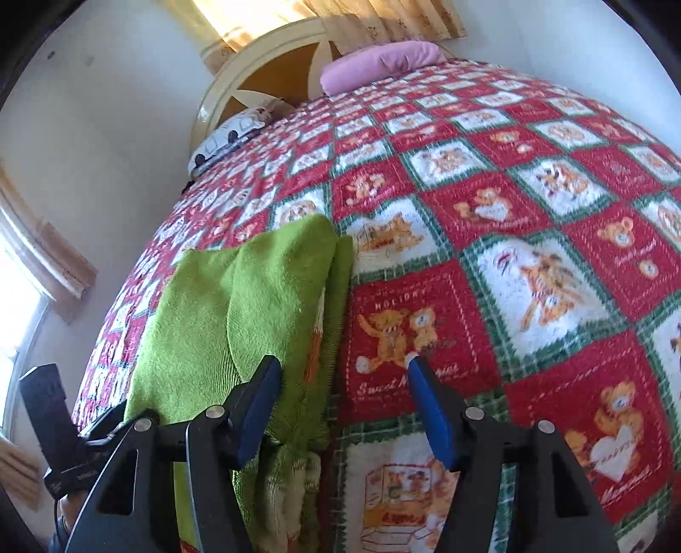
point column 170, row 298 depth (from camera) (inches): 8.9
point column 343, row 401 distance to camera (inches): 5.3
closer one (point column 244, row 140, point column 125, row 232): point column 244, row 140
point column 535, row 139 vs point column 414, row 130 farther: point column 414, row 130
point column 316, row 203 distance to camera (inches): 11.7
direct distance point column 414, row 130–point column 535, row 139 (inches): 7.1
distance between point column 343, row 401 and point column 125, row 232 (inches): 80.9
